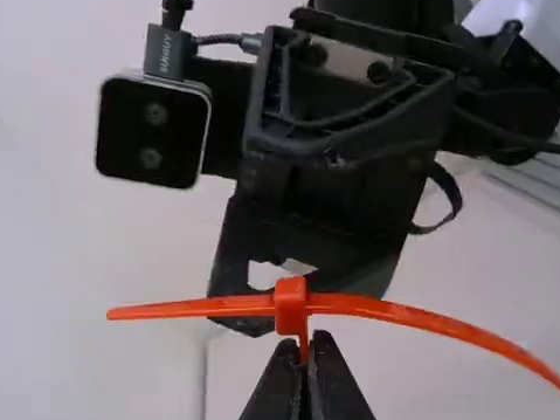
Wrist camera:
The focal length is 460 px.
<question>Is the point at 388,259 more distant from the camera than 10 centimeters?</question>
<answer>yes</answer>
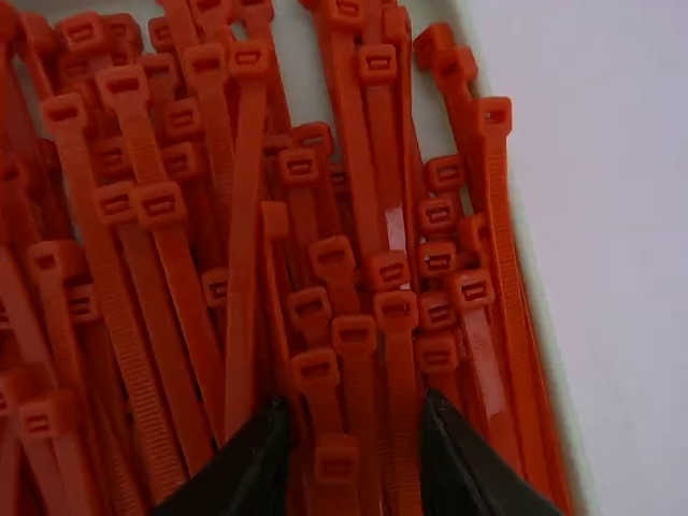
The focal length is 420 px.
<question>Is the point at 370,397 more distant from the camera than 20 centimeters?</question>
<answer>no</answer>
